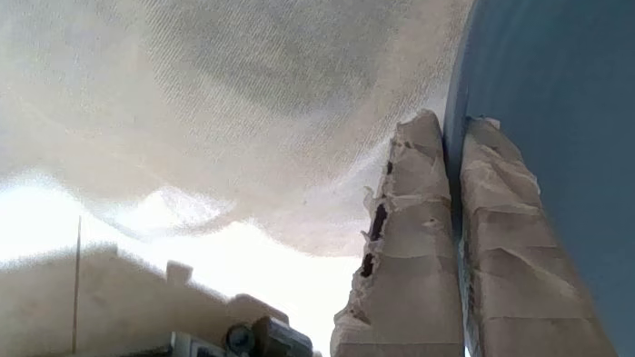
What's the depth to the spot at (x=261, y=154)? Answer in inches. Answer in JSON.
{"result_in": 9.3}
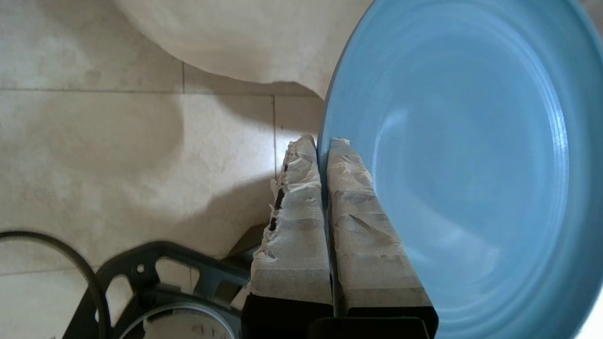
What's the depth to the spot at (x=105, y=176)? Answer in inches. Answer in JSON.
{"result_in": 25.3}
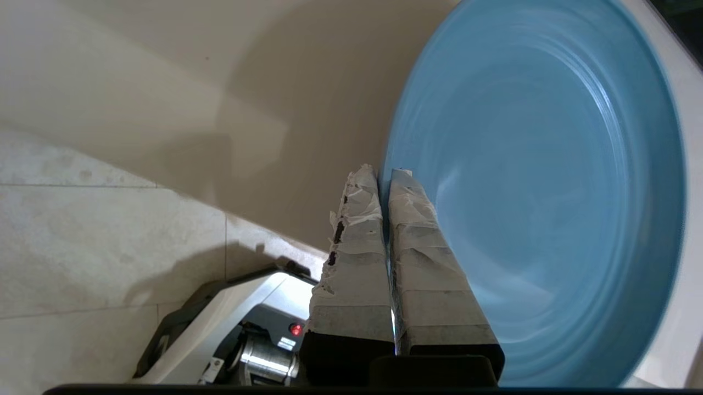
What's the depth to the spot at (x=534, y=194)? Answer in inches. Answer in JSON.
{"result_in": 7.5}
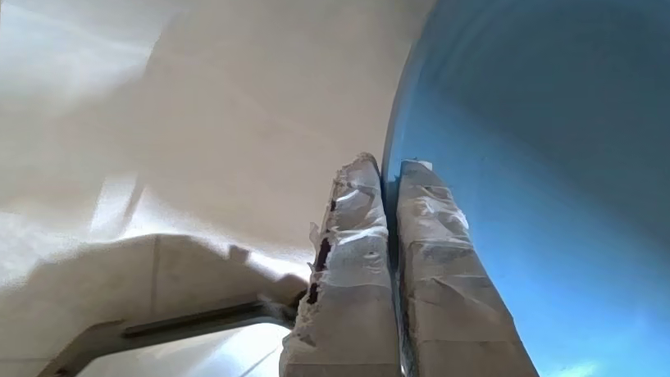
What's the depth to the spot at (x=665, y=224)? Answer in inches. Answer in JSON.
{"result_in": 7.5}
